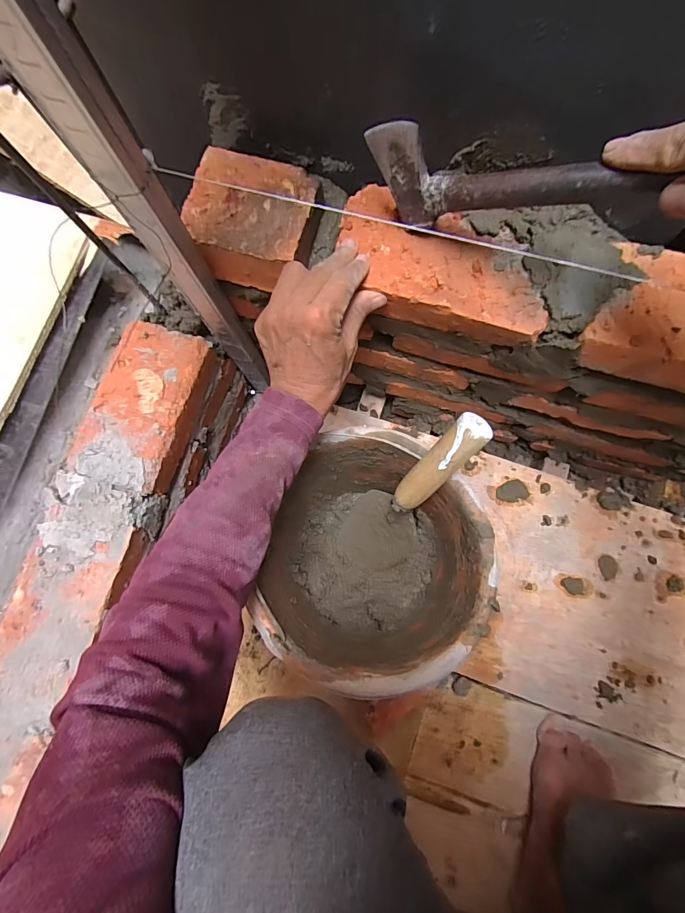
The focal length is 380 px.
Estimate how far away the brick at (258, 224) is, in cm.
35.2
